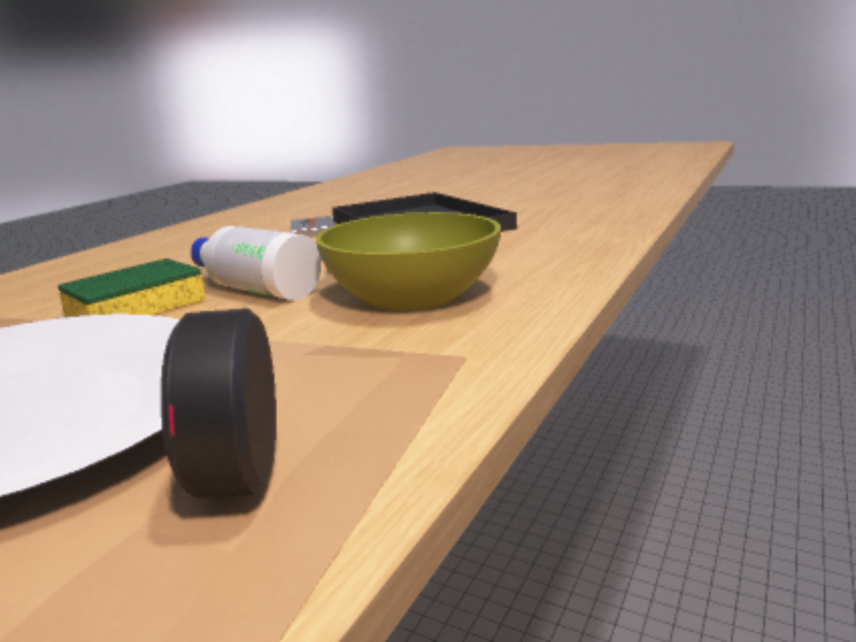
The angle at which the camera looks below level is 20°.
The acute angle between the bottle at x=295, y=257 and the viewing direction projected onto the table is 54°.
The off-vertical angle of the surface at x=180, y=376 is 41°.
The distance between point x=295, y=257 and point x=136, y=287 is 5 in.
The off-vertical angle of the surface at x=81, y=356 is 74°.
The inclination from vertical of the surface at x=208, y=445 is 1°.
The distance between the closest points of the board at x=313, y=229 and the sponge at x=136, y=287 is 8 in.
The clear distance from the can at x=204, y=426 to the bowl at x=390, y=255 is 7 in.
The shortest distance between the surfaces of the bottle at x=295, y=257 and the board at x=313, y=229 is 6 in.
